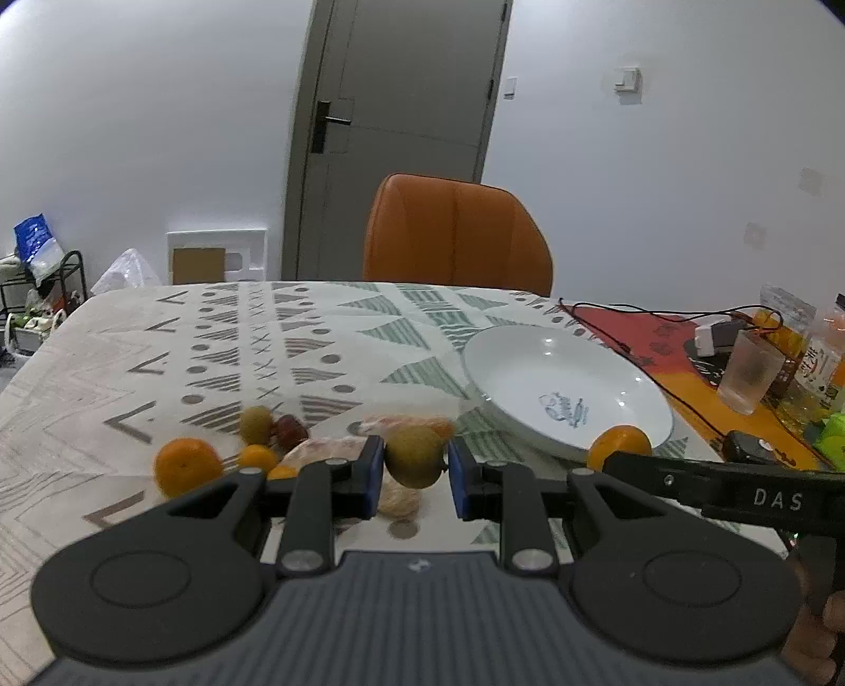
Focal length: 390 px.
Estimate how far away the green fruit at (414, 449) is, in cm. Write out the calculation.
Actual size ≈ 2.2 cm
Edges: (414, 426), (414, 488)
Size in pixels = 488 - 426 = 62 px
Distance = focal length · actual size / size in pixels = 390 · 2.2 / 62 = 13.8 cm
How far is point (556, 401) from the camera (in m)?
0.355
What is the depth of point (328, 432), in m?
0.276
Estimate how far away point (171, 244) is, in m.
1.384
